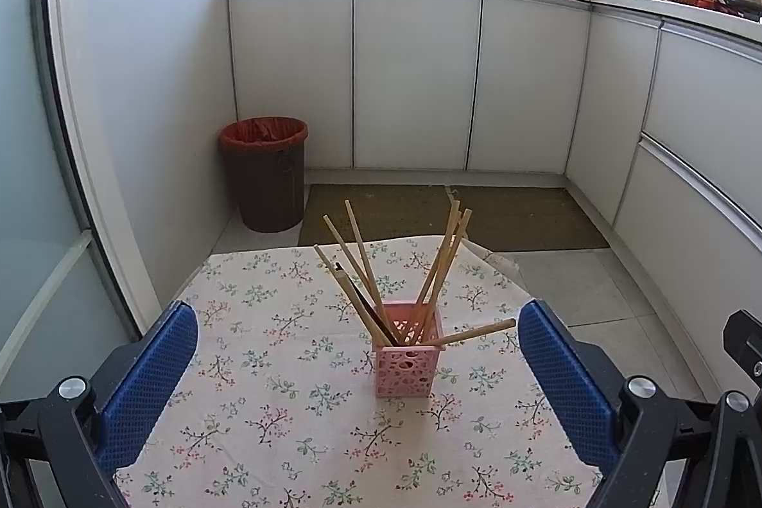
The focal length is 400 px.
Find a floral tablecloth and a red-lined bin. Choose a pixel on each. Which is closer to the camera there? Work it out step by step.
Floral tablecloth: pixel (296, 470), depth ≈ 35.1 cm
Red-lined bin: pixel (264, 175), depth ≈ 110.3 cm
Comparison: 35.1 < 110.3
Closer to the camera: floral tablecloth
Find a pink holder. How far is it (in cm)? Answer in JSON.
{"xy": [404, 364], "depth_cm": 40.6}
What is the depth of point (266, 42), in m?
1.184
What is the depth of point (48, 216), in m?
0.345
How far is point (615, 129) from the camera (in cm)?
102.9
